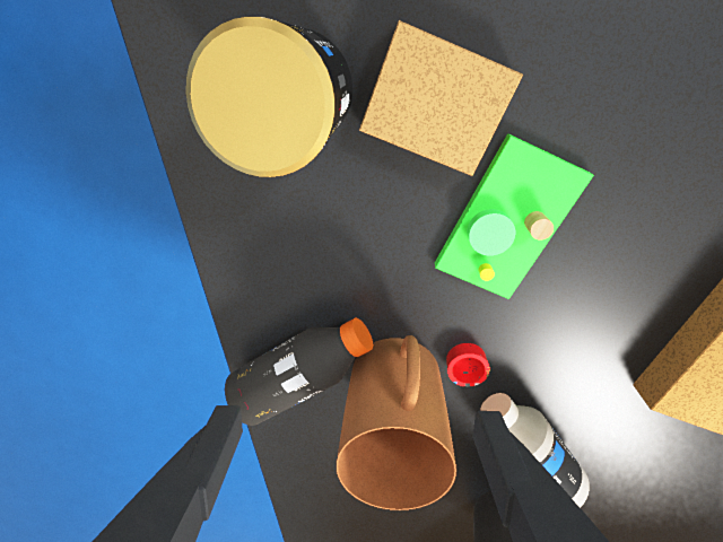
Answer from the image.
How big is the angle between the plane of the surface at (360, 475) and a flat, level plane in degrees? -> 90 degrees
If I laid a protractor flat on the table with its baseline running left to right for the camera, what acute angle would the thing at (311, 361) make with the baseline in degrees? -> 35 degrees
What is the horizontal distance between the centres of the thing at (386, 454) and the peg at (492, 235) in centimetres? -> 16.6 centimeters
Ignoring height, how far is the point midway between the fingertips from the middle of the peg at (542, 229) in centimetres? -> 11.9 centimeters
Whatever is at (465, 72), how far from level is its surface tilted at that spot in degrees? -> 0 degrees
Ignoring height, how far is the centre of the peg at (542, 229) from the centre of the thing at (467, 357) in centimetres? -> 14.3 centimeters
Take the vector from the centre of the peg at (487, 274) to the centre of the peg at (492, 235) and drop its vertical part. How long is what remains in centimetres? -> 3.4 centimeters
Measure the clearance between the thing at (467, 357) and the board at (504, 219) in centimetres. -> 5.7 centimeters
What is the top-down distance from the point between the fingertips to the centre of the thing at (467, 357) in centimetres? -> 15.8 centimeters
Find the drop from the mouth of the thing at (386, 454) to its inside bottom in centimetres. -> 10.3 centimeters
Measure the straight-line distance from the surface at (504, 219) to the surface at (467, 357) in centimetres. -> 13.0 centimeters
